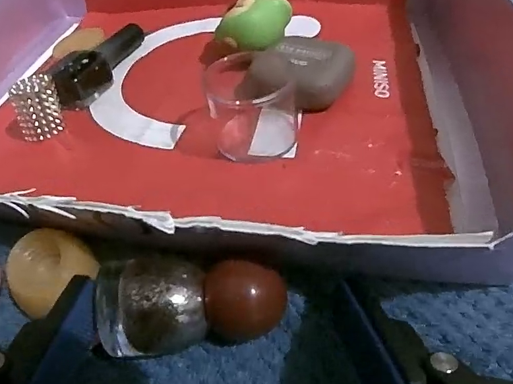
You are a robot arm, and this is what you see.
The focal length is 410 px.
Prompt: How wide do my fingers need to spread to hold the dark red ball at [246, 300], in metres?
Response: approx. 0.025 metres

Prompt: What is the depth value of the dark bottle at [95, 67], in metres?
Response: approx. 0.222 metres

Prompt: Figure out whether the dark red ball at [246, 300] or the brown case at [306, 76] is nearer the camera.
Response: the dark red ball

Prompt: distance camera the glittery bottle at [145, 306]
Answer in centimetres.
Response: approx. 11.1 centimetres

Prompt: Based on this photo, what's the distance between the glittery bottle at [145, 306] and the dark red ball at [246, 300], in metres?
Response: approx. 0.029 metres

